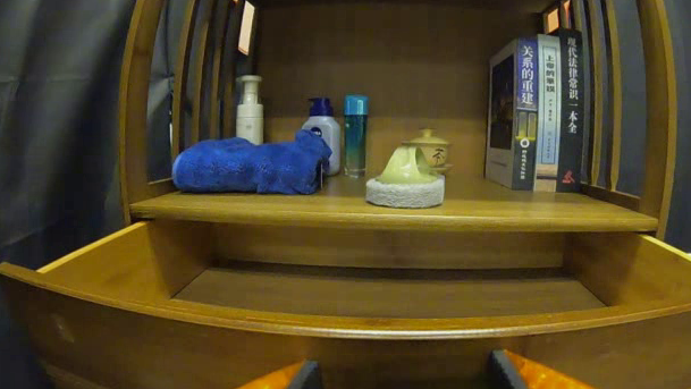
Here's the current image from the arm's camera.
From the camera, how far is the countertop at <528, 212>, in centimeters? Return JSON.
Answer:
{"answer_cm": 32.0}
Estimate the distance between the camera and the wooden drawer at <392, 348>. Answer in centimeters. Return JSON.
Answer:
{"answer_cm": 13.8}
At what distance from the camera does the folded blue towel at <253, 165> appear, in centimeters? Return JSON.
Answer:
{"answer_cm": 40.5}
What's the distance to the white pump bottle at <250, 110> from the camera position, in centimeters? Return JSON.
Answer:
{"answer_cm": 61.0}
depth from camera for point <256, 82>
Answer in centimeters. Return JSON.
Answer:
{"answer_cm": 60.6}
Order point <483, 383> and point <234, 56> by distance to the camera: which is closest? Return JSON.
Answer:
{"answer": "point <483, 383>"}
